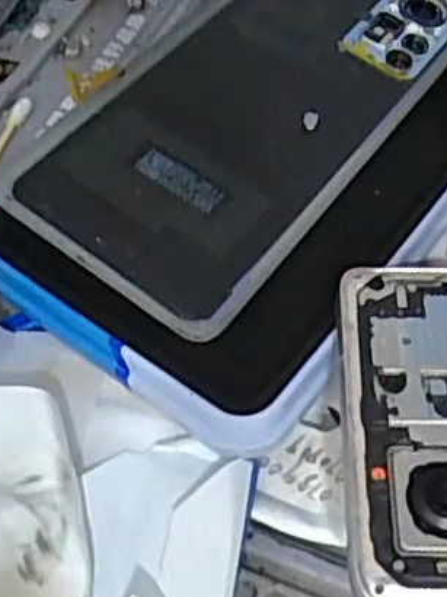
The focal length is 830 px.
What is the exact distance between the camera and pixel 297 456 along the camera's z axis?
0.19 m

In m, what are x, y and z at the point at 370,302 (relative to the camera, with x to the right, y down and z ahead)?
(0.033, 0.001, 0.182)

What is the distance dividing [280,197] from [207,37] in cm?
6.3

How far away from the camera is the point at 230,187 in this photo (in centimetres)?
22.1

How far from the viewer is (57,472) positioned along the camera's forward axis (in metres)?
0.18

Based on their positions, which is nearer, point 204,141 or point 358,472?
point 358,472

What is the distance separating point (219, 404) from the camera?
0.18 m

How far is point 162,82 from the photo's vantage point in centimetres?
23.8

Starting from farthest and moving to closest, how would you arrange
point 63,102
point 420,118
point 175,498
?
point 63,102 > point 420,118 > point 175,498

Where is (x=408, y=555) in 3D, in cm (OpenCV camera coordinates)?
(3.3, 4.5, 15.2)

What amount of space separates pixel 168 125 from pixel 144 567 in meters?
0.12

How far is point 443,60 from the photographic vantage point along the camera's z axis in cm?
25.0

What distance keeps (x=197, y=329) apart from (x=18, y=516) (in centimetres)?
5.7

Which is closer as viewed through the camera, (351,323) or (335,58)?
(351,323)

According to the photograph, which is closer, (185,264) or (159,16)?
(185,264)

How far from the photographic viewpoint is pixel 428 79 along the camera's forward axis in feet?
0.81

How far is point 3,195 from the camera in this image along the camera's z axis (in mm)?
214

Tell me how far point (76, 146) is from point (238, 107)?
0.157ft

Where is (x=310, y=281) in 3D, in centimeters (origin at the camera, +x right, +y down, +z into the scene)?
(2.2, -0.4, 20.4)

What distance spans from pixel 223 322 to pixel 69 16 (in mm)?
154

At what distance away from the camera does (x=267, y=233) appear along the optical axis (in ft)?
0.70

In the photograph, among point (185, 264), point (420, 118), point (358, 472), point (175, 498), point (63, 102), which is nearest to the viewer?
point (358, 472)
